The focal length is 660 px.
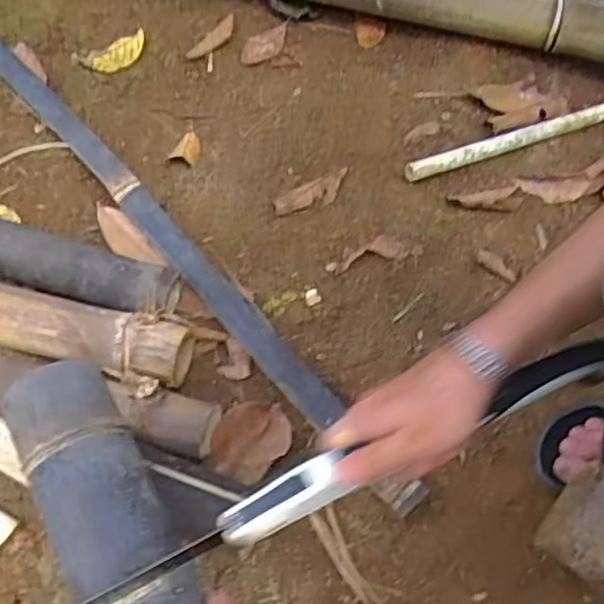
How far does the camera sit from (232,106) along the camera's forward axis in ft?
3.03

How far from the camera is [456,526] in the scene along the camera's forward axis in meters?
0.63

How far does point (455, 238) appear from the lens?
0.81m

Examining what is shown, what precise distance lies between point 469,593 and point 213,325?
0.38m

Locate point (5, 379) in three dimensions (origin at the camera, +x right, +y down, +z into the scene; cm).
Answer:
(-30.1, 7.9, 66.1)

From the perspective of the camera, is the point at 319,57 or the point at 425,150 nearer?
the point at 425,150

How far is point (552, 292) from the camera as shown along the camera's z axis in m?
0.42

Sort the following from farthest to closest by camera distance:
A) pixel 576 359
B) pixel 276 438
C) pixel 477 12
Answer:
1. pixel 477 12
2. pixel 276 438
3. pixel 576 359

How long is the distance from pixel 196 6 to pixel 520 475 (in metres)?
0.80

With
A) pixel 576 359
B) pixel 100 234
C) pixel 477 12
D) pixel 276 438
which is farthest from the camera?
pixel 477 12

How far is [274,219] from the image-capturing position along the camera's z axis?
0.82 meters

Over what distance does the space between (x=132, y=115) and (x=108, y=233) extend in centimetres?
20.1

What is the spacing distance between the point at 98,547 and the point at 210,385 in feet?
0.97

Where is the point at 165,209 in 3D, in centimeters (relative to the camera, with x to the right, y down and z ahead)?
(-17.3, -11.6, 84.0)

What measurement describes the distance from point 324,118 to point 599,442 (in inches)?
20.95

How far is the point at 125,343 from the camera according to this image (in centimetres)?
66.7

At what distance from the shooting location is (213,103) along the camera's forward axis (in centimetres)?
92.5

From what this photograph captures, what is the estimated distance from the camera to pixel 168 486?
1.927 ft

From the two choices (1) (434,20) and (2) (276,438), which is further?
(1) (434,20)

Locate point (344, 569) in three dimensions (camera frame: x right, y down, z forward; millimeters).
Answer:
(39, 249, 596)

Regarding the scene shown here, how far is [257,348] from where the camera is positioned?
0.73 meters

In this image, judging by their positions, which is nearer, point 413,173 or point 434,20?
point 413,173

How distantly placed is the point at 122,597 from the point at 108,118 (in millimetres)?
685
